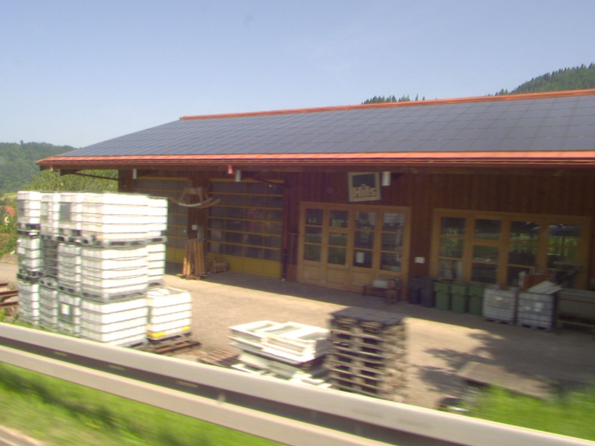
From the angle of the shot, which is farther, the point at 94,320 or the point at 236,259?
the point at 236,259

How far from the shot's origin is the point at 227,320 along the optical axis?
1500cm

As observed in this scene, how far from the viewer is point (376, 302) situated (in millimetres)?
18413

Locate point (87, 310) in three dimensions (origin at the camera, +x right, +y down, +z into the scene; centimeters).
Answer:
(-472, 190, 1051)

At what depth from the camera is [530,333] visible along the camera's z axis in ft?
48.5

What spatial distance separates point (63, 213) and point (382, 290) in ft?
41.1

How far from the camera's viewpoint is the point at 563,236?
15.9 meters

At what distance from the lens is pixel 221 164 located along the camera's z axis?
18.2 m

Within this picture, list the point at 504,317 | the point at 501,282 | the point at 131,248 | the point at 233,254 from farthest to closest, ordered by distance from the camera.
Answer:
the point at 233,254 > the point at 501,282 > the point at 504,317 > the point at 131,248

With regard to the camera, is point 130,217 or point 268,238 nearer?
point 130,217

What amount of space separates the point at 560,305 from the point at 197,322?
11.8 m

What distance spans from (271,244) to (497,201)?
13536 millimetres

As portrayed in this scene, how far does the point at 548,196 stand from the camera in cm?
1615

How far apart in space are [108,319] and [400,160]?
939cm

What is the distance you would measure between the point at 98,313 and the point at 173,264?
15.1 metres

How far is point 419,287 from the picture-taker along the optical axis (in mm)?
17761

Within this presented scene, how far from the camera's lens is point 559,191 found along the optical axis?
1594 centimetres

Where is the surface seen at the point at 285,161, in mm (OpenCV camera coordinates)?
(-430, -2109, 16814)

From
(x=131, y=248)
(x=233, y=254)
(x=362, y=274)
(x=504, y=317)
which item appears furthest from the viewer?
(x=233, y=254)

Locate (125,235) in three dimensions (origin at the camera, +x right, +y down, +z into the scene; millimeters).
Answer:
(-3854, 267, 10466)

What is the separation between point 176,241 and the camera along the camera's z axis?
25.9m

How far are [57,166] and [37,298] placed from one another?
563 inches
